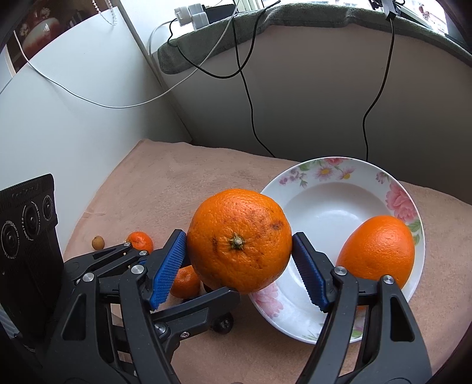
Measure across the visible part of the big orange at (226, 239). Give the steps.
Actual size ~ 6.5 cm
Edges: (187, 233), (291, 249)
Size in the image = sqrt((291 - 187)**2 + (249 - 233)**2) = 105 px
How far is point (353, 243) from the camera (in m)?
0.103
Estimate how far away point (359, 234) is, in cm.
10.4
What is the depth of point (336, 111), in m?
0.268
